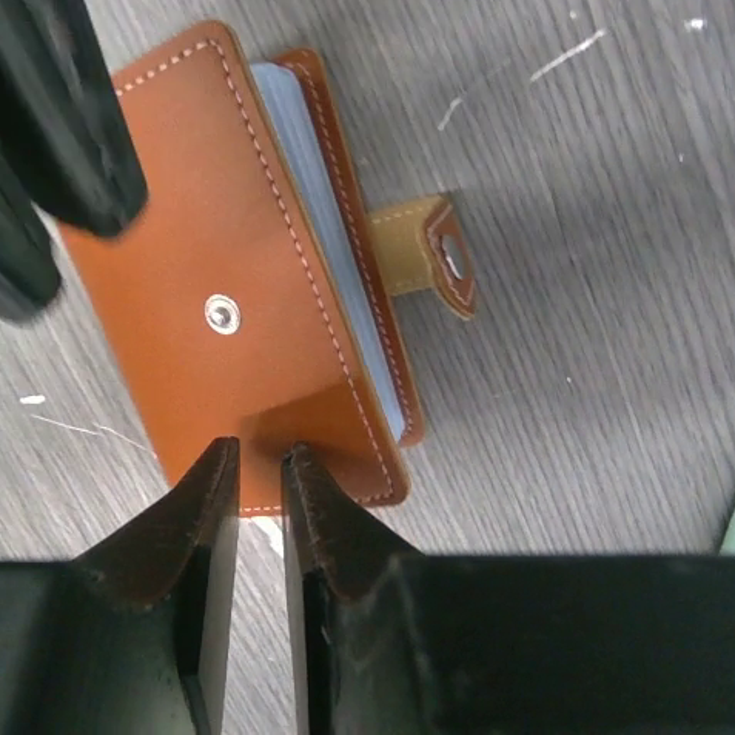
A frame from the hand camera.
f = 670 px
How far is it from the fingertips to the card holder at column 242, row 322? Answer: 3.0 cm
